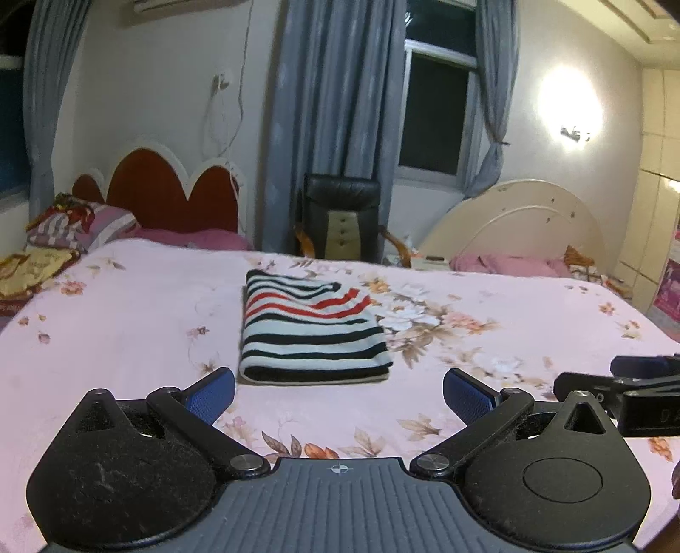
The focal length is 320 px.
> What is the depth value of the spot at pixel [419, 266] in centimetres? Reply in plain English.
Roughly 198.9 cm.
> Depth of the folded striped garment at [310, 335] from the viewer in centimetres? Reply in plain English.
Its depth is about 48.4 cm.
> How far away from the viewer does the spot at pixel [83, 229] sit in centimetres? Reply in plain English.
122.2 cm.
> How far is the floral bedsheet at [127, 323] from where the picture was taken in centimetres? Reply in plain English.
About 51.4 cm.
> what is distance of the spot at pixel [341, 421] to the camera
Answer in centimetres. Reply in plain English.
Its depth is about 40.0 cm.
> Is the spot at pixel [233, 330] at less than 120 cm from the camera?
yes
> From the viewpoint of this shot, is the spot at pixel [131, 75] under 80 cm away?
no
